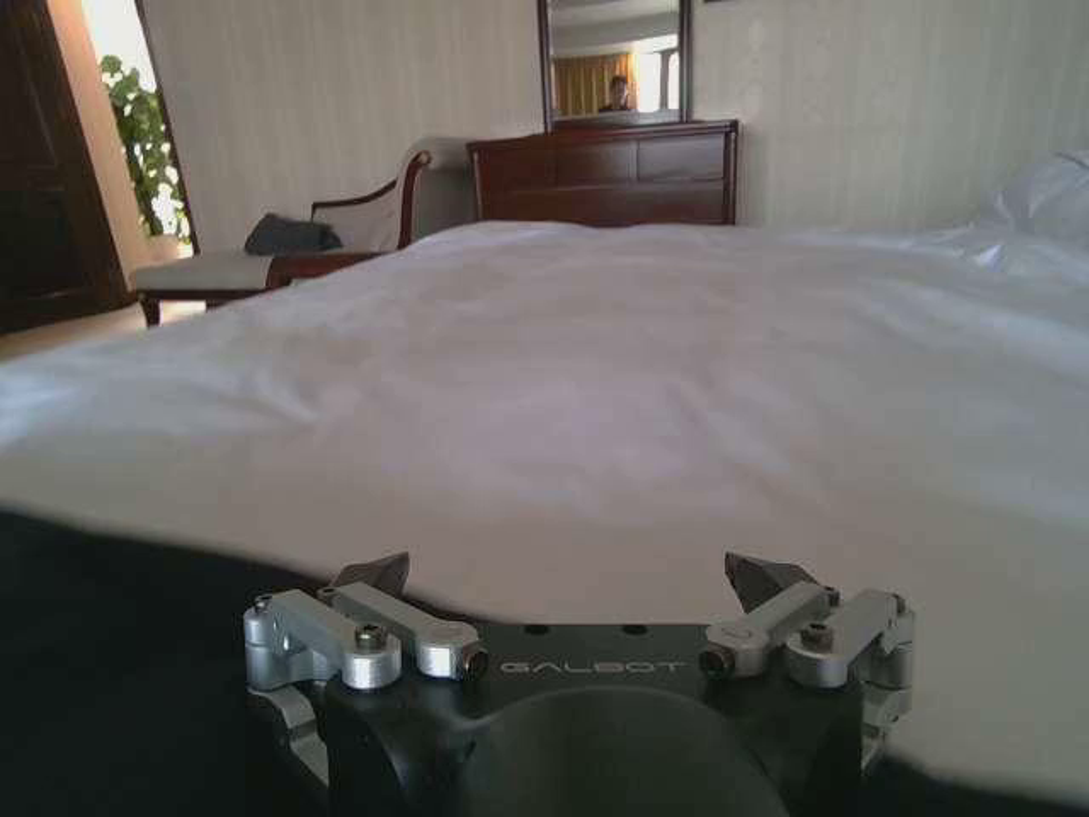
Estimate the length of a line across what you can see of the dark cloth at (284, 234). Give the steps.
Actual span ≈ 42.7 cm
Endpoints: (250, 234), (334, 234)
Span in pixels = 334 − 250 = 84 px
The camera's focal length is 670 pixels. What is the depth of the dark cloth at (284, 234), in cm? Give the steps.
Distance from the camera = focal length × actual span / span in pixels = 670 × 42.7 / 84 = 340.6 cm
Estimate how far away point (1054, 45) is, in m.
2.570
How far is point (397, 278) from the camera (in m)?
0.880
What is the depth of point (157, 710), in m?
0.204
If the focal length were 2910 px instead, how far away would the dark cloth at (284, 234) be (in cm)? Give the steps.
Distance from the camera = focal length × actual span / span in pixels = 2910 × 42.7 / 84 = 1479.3 cm
